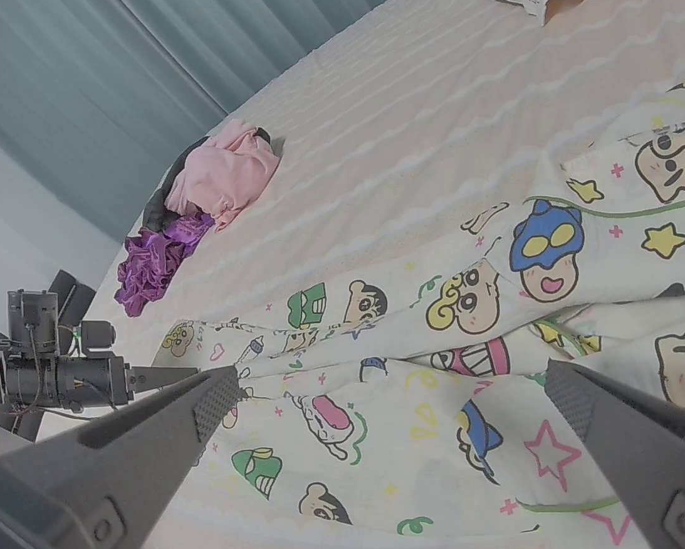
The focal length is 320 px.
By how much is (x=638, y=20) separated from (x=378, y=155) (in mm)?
344

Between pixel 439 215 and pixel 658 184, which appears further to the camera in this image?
pixel 439 215

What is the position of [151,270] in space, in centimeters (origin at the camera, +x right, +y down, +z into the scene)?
(-37.4, 0.4, 59.9)

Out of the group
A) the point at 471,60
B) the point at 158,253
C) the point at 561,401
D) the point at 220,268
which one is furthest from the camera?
the point at 158,253

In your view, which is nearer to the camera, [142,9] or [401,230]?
[401,230]

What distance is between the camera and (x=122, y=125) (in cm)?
162.9

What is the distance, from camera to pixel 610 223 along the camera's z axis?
130 millimetres

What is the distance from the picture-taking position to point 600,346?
136 mm

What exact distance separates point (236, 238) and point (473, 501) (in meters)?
0.45

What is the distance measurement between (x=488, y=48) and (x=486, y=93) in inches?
4.34

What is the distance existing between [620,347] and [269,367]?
224 millimetres

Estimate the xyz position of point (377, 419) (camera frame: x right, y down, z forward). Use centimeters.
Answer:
(1.9, 8.7, 18.9)

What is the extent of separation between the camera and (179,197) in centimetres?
58.2

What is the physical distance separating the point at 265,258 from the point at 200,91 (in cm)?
156.7

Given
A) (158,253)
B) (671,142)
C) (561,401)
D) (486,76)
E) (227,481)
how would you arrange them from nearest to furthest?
1. (561,401)
2. (671,142)
3. (227,481)
4. (486,76)
5. (158,253)

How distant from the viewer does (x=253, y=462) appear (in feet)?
0.74

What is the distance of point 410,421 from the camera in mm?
173

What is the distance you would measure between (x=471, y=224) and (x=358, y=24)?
3.423 feet

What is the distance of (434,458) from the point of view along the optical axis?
159mm

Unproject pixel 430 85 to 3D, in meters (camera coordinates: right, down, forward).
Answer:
(0.114, -0.247, 0.370)

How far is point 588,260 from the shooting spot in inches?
5.06

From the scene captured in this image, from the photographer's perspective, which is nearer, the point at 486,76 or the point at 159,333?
the point at 486,76

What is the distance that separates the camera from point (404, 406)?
178mm
